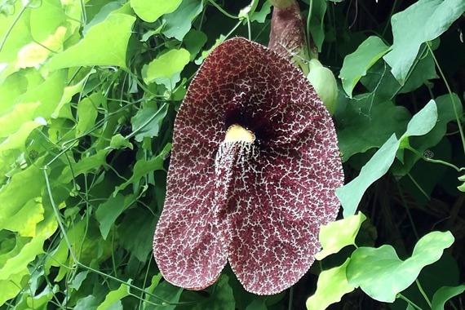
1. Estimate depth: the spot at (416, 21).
0.623 metres
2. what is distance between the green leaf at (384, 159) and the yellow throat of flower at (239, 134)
0.132 metres
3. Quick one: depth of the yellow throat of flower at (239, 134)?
0.696 metres
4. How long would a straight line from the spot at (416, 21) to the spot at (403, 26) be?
0.011 metres
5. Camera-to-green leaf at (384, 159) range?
0.614 metres
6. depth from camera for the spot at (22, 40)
0.913 metres
